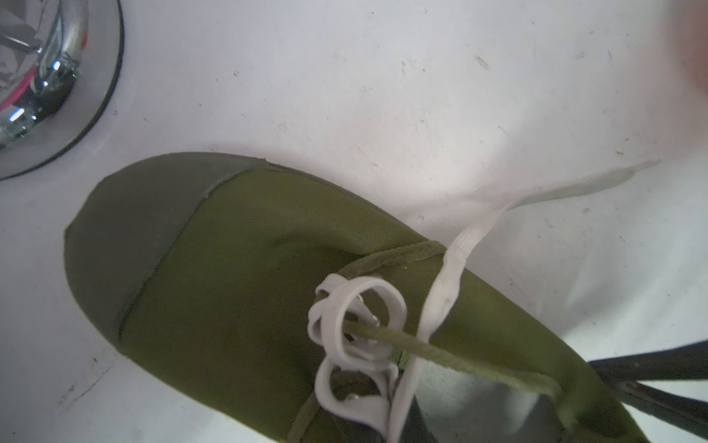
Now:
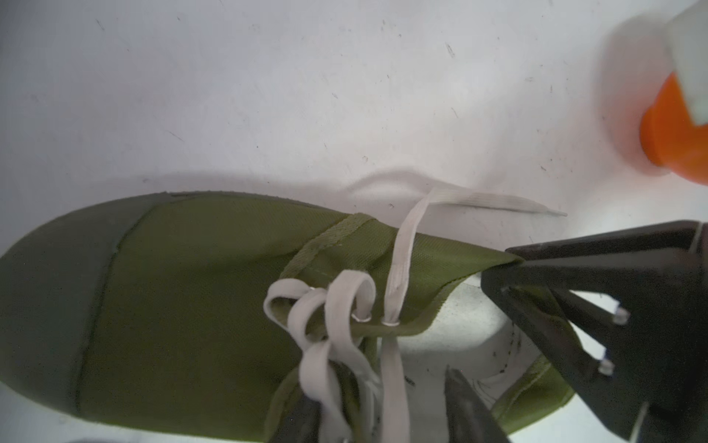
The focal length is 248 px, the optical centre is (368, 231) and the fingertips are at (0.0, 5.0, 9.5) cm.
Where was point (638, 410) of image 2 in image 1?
out of view
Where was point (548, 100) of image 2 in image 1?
[609, 68]
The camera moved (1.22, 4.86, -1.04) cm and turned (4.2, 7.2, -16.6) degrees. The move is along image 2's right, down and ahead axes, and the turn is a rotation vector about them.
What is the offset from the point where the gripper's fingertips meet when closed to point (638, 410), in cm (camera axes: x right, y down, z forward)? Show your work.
Match in image 1: out of view, so can't triangulate
Estimated depth ~ 8.7 cm
Right of the camera ~ 9.6 cm
Down from the camera ~ 5.9 cm
Offset = (right, down, depth) - fingertips = (9.6, 5.9, 8.7) - (0.0, 5.0, 9.5) = (9.6, 0.9, -0.8) cm
Between the fingers? no
